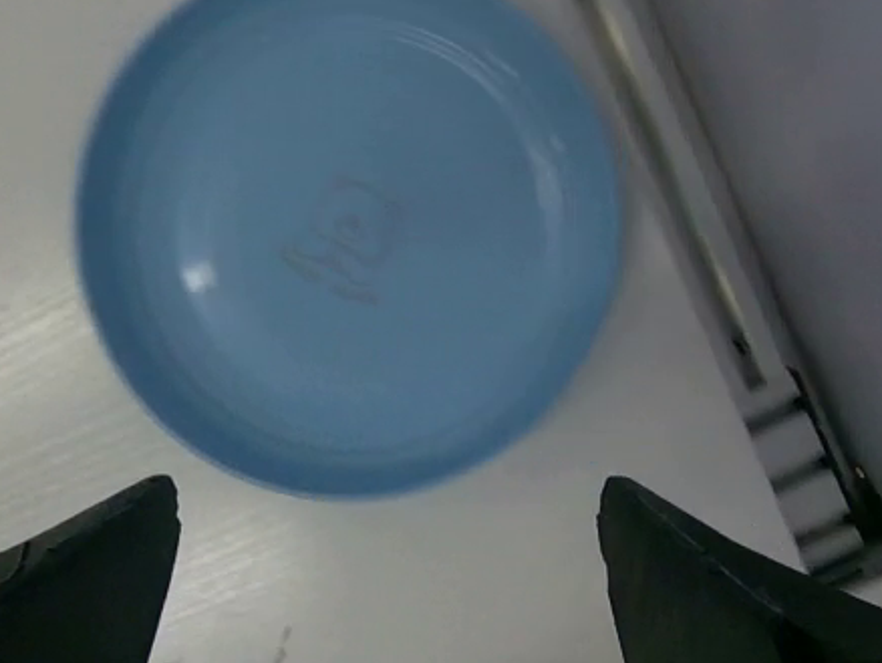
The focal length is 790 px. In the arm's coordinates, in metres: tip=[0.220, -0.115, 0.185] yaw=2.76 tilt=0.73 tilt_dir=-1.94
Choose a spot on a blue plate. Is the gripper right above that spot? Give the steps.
Blue plate: at (349, 214)
Going straight down, the gripper lands at: (408, 375)
Offset right in the picture ≈ -0.023 m
Offset up in the picture ≈ 0.064 m
Picture right, in the arm's axes = (cos(yaw), sin(yaw)) = (cos(2.76), sin(2.76)) = (-0.928, 0.372)
Picture up, in the arm's axes = (-sin(yaw), cos(yaw)) = (-0.372, -0.928)
Move = offset right · picture right + offset up · picture up = -0.023 · (-0.928, 0.372) + 0.064 · (-0.372, -0.928) = (-0.002, -0.068) m
Goal = tip + move = (0.220, -0.115) + (-0.002, -0.068) = (0.218, -0.183) m
Distance to move = √((-0.002)² + (-0.068)²) = 0.068 m
Lined up (within 0.02 m)? 0.068 ≥ 0.02, so no
